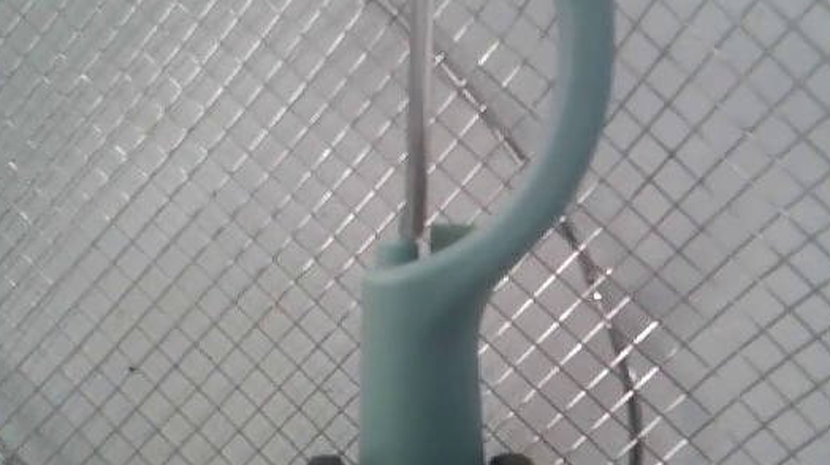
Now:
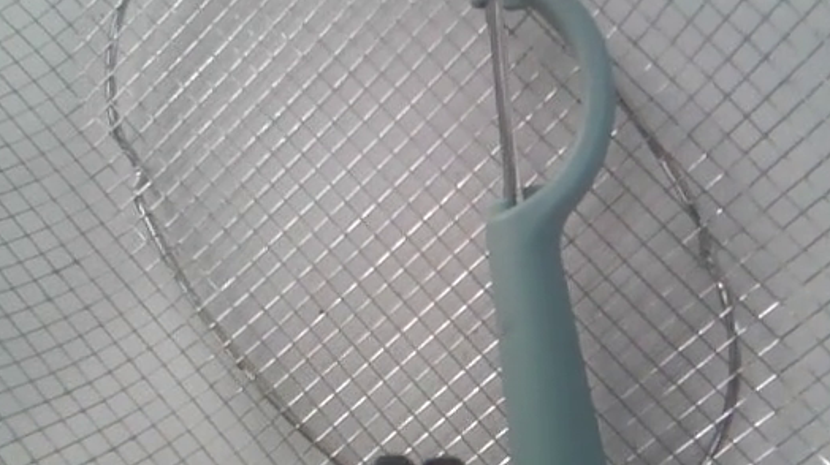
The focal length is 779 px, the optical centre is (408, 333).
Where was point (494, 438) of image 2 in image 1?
out of view
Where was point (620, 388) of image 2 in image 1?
out of view
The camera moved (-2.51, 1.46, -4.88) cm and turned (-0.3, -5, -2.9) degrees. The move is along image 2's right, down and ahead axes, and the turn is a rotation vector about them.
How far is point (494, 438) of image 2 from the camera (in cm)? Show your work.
In image 1: out of view, so can't triangulate
Depth by eye ≈ 21.0 cm
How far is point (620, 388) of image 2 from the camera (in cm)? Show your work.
In image 1: out of view, so can't triangulate
Depth by eye ≈ 20.3 cm
